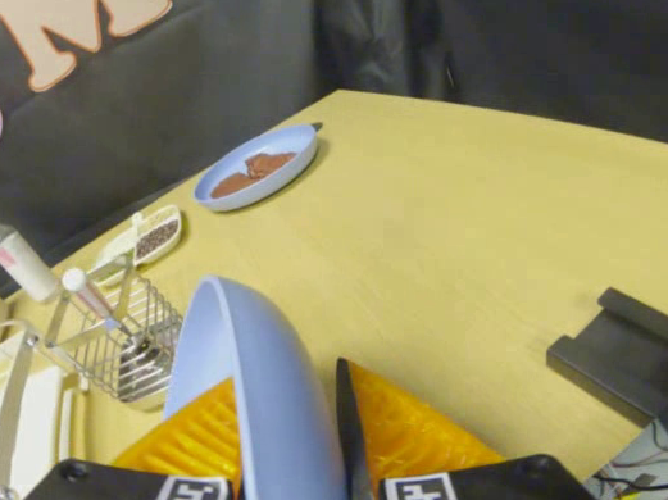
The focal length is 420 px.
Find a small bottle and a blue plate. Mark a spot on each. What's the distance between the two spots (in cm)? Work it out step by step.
Small bottle: at (8, 246), depth ≈ 54.6 cm
Blue plate: at (286, 133), depth ≈ 66.7 cm
Offset across the image ≈ 49.3 cm
Depth offset = 66.7 - 54.6 = 12.1 cm
Total distance = sqrt(offset across the image^2 + depth offset^2) = sqrt(49.3^2 + 12.1^2) = 50.8 cm
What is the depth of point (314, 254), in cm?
39.1
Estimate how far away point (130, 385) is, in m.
0.283
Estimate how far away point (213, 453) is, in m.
0.085
